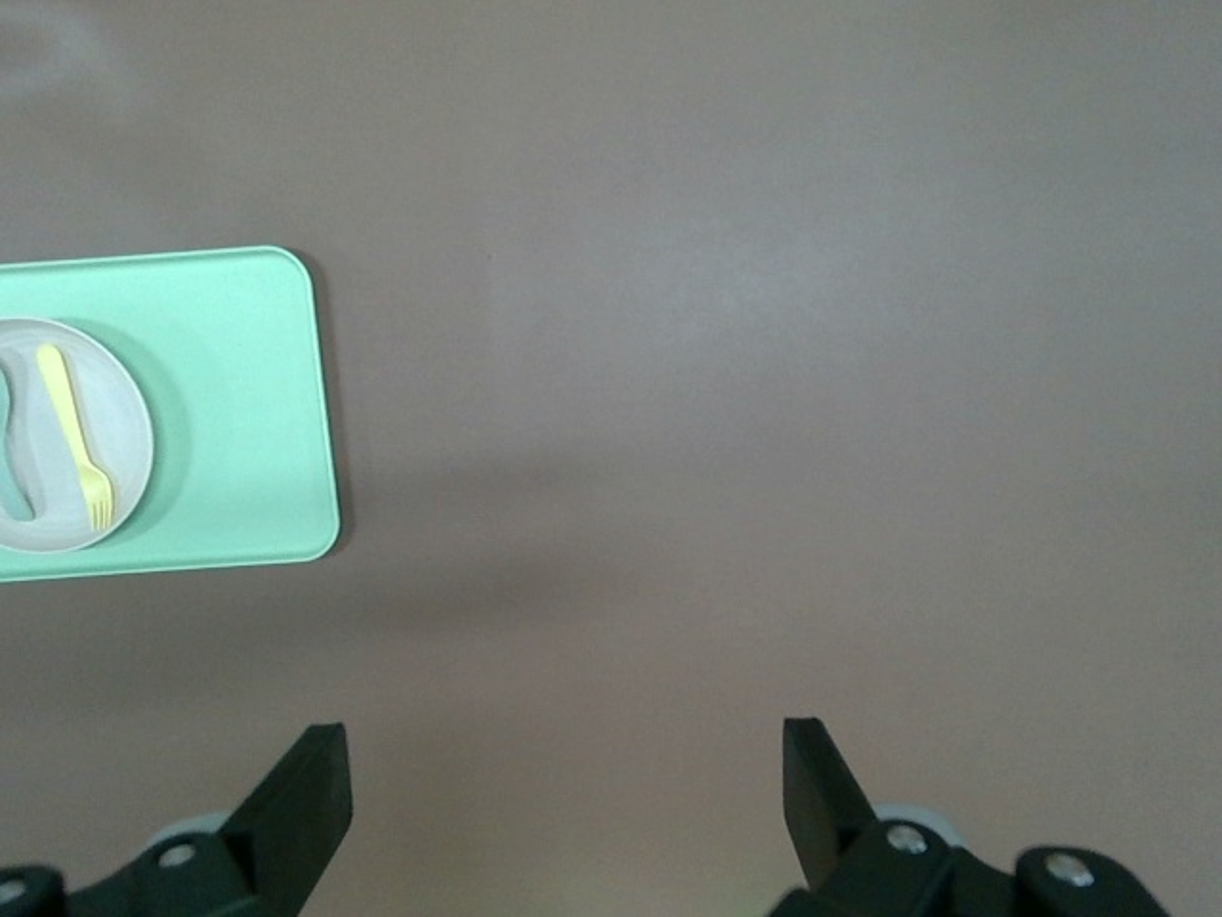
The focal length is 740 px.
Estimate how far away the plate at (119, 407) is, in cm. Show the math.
Actual size: about 18.8 cm
Edges: (77, 329), (77, 549)
Size in pixels = 549 - 329 = 220 px
Distance from the camera = focal length * actual size / size in pixels = 740 * 18.8 / 220 = 63.2 cm
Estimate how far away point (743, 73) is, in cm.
59.0
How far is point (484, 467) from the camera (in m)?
0.63
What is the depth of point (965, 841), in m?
0.68
